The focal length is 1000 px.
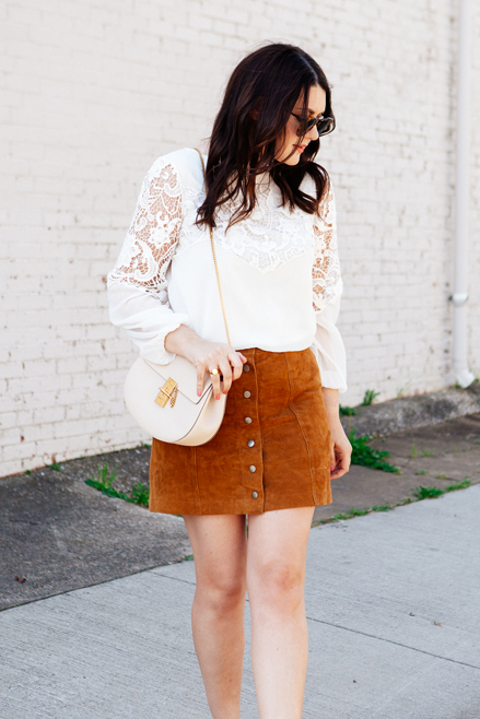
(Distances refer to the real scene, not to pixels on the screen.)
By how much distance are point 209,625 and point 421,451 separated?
14.9ft

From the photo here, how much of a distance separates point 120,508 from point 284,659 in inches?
112

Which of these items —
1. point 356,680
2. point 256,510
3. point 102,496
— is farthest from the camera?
point 102,496

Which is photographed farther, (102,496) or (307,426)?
(102,496)

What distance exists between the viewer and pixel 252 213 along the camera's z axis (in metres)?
2.47

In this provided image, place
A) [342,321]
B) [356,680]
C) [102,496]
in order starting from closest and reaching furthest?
[356,680] < [102,496] < [342,321]

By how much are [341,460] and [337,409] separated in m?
0.14

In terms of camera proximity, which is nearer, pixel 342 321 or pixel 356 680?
pixel 356 680

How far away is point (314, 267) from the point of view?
8.80ft

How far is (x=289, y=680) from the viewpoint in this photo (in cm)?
234

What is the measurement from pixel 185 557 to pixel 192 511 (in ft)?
7.03

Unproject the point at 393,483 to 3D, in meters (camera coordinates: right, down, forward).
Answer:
(0.92, 0.74, 5.97)

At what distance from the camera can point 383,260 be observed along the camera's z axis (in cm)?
769

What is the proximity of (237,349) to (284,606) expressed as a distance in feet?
2.05

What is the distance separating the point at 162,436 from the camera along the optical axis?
233 centimetres

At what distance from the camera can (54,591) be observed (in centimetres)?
401

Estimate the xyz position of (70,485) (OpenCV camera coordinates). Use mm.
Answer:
(-894, 667, 5336)

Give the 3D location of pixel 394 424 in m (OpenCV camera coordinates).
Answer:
(1.15, 0.49, 7.44)

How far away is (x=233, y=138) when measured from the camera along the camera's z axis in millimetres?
2442

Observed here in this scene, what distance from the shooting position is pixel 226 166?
243 centimetres

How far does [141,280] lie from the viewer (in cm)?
246

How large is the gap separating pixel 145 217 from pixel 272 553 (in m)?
0.86

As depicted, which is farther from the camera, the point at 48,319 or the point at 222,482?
the point at 48,319
